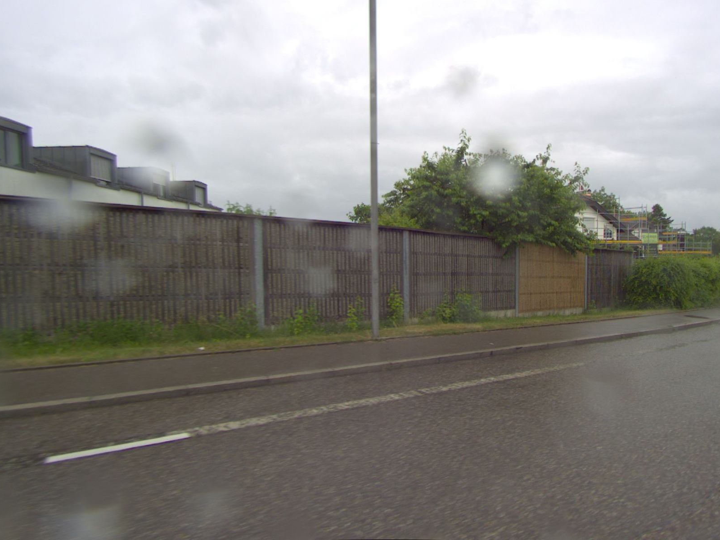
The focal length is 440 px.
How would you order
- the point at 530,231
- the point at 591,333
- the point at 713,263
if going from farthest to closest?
the point at 713,263, the point at 530,231, the point at 591,333

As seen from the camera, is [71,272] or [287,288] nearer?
[71,272]

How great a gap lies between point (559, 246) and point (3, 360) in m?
15.6

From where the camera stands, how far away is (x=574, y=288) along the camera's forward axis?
55.0 ft

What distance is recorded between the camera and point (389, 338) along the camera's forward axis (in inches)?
345

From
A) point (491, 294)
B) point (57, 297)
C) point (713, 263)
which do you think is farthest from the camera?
point (713, 263)

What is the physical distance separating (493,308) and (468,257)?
79.4 inches

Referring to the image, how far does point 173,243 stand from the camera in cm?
849

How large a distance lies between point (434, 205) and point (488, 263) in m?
2.41

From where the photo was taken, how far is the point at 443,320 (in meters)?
11.2

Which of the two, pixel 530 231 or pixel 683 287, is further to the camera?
pixel 683 287

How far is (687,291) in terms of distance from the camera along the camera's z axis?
18.2 meters

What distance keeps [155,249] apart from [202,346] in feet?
7.12

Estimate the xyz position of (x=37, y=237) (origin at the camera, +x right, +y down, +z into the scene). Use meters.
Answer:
(-5.20, -0.50, 7.56)

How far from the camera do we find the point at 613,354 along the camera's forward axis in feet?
26.3

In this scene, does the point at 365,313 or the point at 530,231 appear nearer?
the point at 365,313

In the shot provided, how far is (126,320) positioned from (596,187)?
8467 centimetres

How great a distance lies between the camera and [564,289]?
1622cm

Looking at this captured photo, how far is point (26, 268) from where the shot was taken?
298 inches

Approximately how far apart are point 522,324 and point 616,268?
1108cm

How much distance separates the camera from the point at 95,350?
7.02 meters

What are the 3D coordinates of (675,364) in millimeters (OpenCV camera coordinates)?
(5356, 1548, 7155)

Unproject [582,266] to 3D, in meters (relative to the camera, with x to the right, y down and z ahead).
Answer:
(8.87, -0.13, 17.10)
